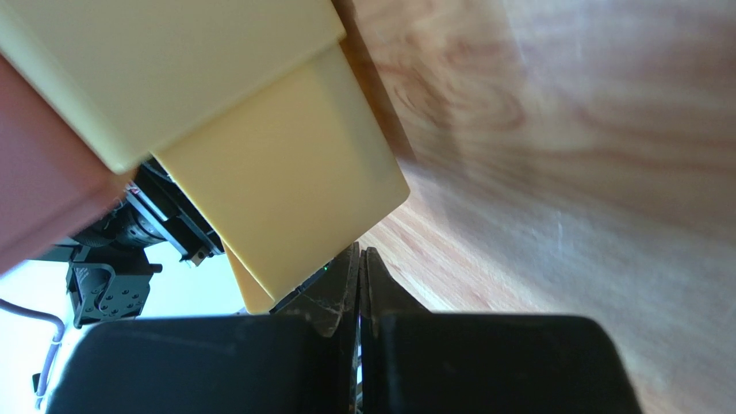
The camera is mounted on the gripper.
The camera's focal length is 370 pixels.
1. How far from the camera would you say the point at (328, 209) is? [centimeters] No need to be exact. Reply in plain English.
The estimated depth of the point at (328, 209) from the camera is 12 centimeters.
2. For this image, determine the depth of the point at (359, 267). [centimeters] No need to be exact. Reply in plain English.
The camera sees the point at (359, 267) at a depth of 11 centimeters.
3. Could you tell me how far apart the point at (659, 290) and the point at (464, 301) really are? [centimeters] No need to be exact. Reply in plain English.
In the real scene, the point at (659, 290) and the point at (464, 301) are separated by 11 centimeters, point to point.
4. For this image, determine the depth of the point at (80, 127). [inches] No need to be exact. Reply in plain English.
The point at (80, 127) lies at roughly 3 inches from the camera.
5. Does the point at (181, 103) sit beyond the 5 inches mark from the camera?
no
